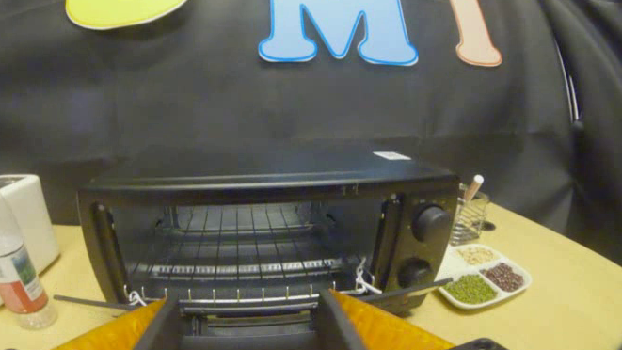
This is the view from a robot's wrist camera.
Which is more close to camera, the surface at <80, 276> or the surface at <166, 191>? surface at <166, 191>
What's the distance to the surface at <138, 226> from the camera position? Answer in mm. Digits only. 305
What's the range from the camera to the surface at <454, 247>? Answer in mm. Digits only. 468
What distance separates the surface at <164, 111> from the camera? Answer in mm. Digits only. 515
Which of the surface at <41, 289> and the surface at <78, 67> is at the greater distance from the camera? surface at <78, 67>
